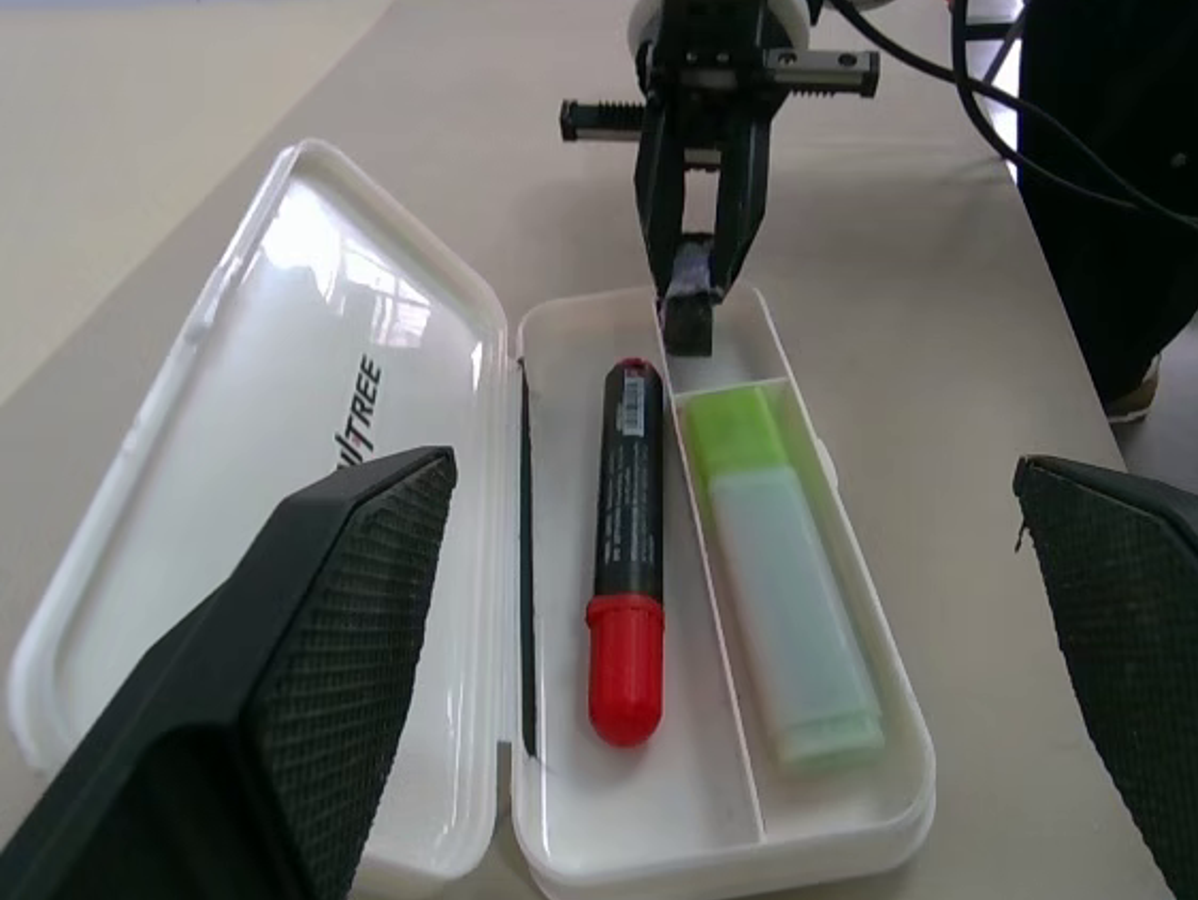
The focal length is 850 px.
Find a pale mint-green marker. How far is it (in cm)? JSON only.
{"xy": [817, 696], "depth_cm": 18.3}
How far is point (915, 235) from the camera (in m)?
0.336
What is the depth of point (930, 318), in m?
0.296
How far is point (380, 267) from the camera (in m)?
0.243
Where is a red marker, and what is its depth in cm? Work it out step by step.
Location: (627, 583)
Opposite edges: (595, 552), (661, 552)
Apparent span = 661 − 595 = 66 px
Real span ≈ 1.6 cm
Distance from the camera = focal length × real span / apparent span = 850 × 1.6 / 66 = 20.6 cm
